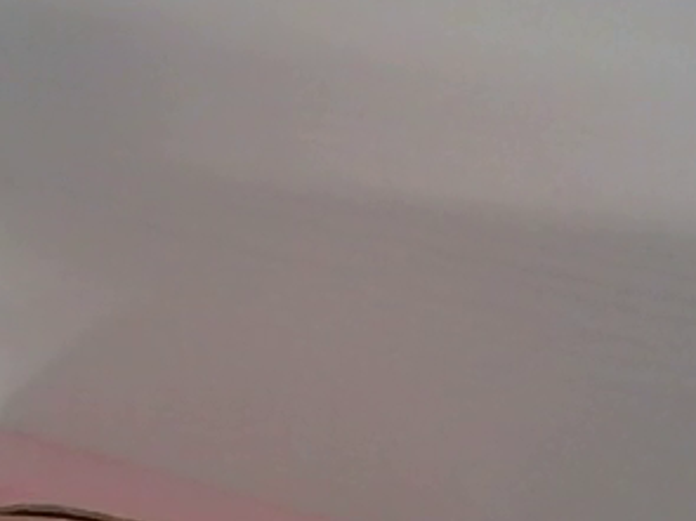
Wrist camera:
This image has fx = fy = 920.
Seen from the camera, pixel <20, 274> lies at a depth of 27 centimeters.
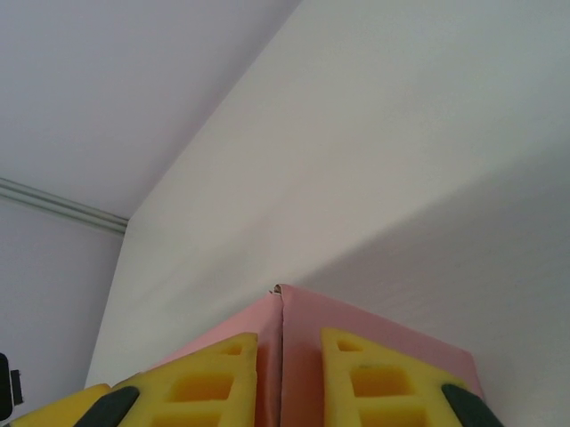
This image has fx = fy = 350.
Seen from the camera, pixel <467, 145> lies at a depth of 18 centimeters.
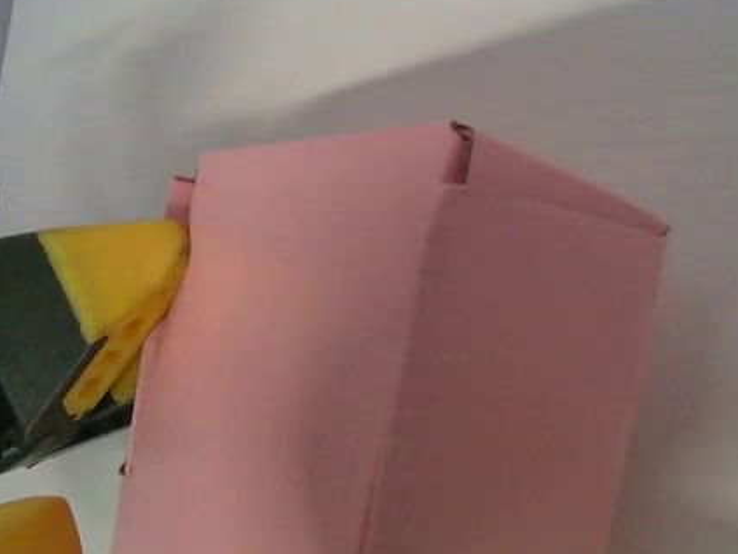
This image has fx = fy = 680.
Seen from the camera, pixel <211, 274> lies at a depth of 17 centimeters.
